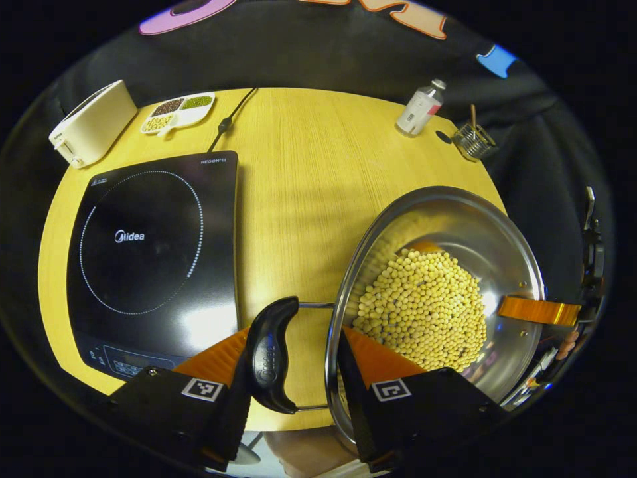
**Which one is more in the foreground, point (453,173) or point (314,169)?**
point (314,169)

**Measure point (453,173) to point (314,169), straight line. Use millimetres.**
334 millimetres

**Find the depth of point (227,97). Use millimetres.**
336 millimetres

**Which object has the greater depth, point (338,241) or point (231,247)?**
point (338,241)

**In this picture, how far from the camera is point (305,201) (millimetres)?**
301 millimetres

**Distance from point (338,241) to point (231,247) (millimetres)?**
145 millimetres

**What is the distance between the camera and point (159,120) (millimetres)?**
282 millimetres

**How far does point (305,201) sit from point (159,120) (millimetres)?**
385 millimetres

